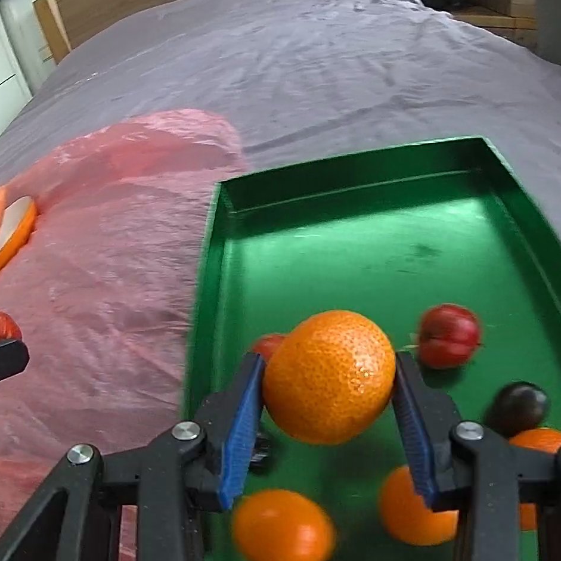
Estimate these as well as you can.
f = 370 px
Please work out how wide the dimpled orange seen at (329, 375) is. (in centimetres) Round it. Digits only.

4

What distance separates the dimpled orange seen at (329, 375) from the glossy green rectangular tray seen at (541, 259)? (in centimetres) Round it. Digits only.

18

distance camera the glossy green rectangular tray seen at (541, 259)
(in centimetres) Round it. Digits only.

21

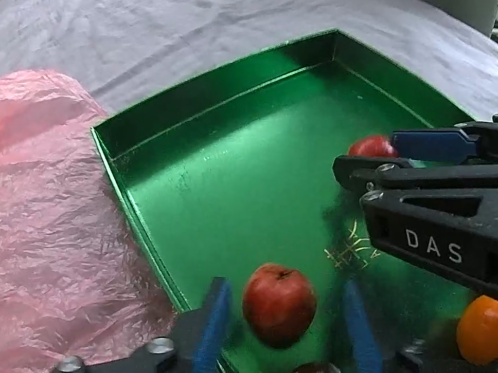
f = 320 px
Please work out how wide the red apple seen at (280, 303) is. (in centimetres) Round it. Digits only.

3

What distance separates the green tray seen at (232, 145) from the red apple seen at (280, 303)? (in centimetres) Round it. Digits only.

12

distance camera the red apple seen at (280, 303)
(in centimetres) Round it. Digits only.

12

